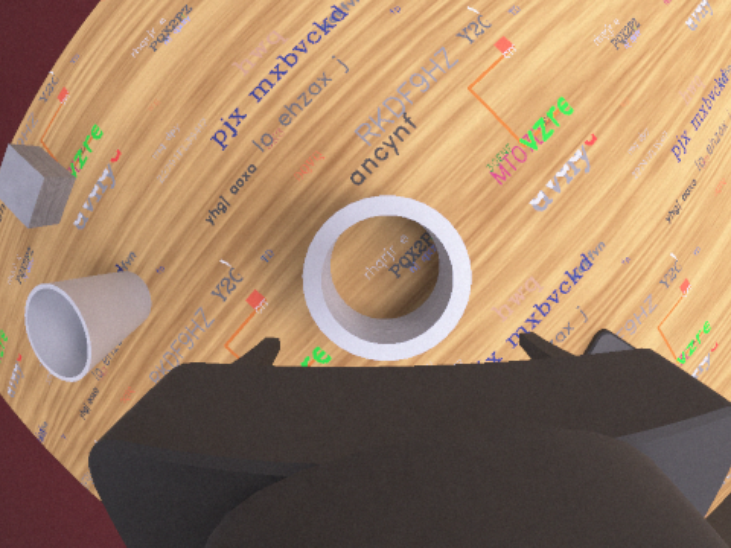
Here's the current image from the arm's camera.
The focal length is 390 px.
Identify whichever of the spot at pixel x=687, y=187 and the spot at pixel x=347, y=213 lies farther from the camera. -> spot at pixel x=687, y=187
How far does the block at x=34, y=184 sit from the cup at x=98, y=311? Measure in centimetres. Number only. -> 13
How long would a straight line from the spot at pixel x=687, y=187 to the spot at pixel x=209, y=101 be? Measure in centimetres. Number only. -> 40
Tell me the distance between the camera and the block at x=34, y=184. Measure in centimetres. Number only. -> 22
15 cm: is the spot at pixel x=209, y=101 farther than that from the camera? (Y/N) -> Y
Is the spot at pixel x=63, y=542 more in the foreground than the cup at x=98, y=311? (Y/N) -> N
